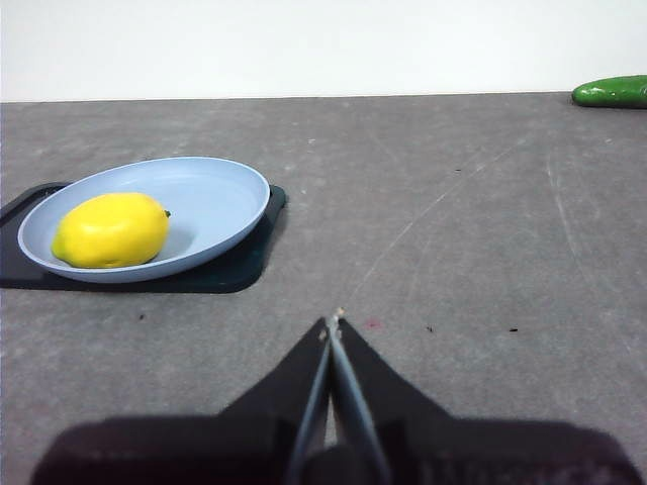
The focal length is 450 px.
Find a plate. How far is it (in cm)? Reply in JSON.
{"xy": [213, 202], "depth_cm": 42.3}
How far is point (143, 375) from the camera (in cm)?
27.1
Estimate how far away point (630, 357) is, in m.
0.265
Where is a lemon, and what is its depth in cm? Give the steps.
Pixel: (109, 230)
Edge pixels: (109, 193), (109, 268)
Span in the image = 268 − 193 = 75 px
Real span ≈ 5.6 cm
Depth = focal length × real span ÷ span in the image = 450 × 5.6 ÷ 75 = 33.6 cm
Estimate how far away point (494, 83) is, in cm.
70.6
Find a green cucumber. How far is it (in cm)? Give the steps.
Pixel: (612, 91)
Edge pixels: (609, 78), (609, 107)
Span in the image = 107 − 78 = 29 px
Real span ≈ 3.9 cm
Depth = focal length × real span ÷ span in the image = 450 × 3.9 ÷ 29 = 60.5 cm
